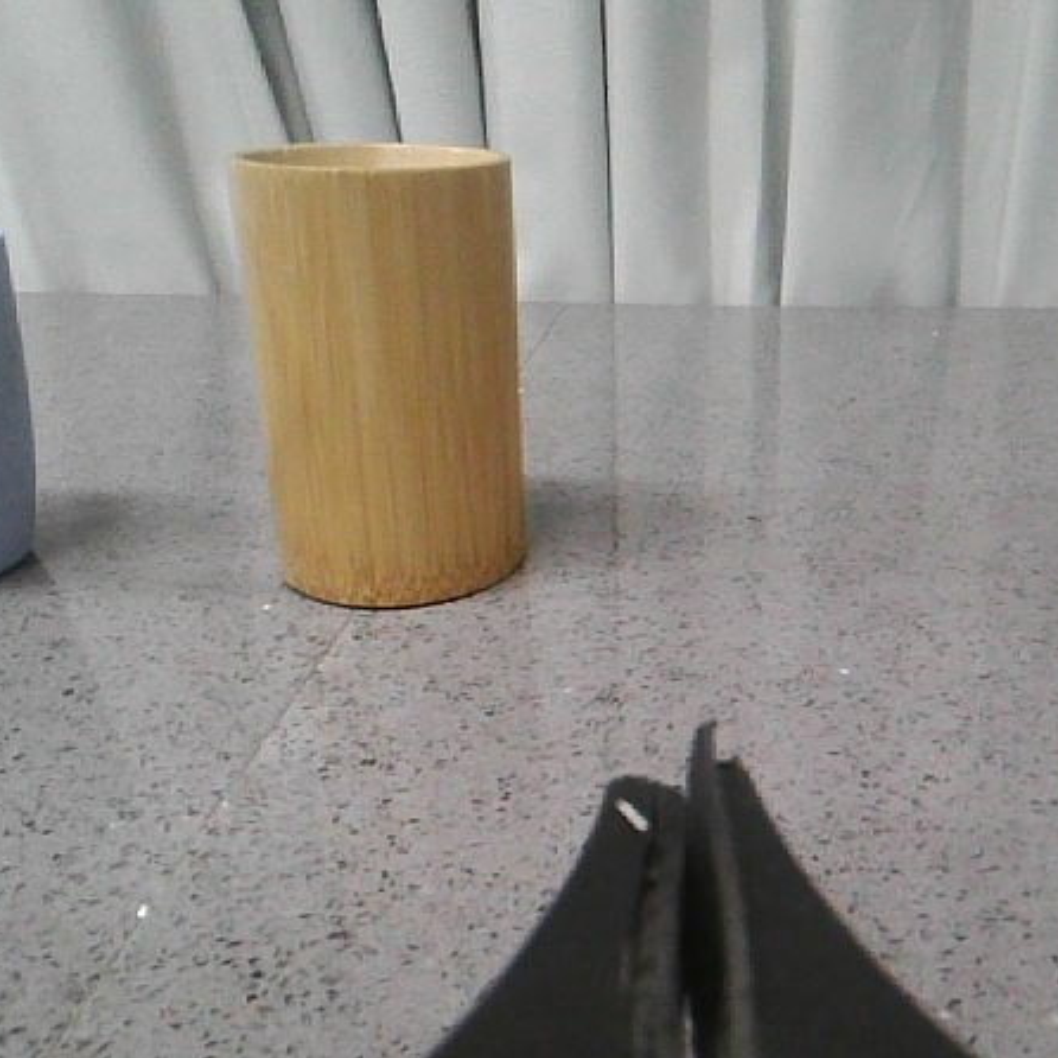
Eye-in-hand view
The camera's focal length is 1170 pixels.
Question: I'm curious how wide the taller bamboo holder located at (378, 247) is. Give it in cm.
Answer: 7.6 cm

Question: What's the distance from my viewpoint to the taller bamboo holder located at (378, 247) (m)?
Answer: 0.319 m

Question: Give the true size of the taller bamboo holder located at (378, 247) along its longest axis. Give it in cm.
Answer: 15.1 cm

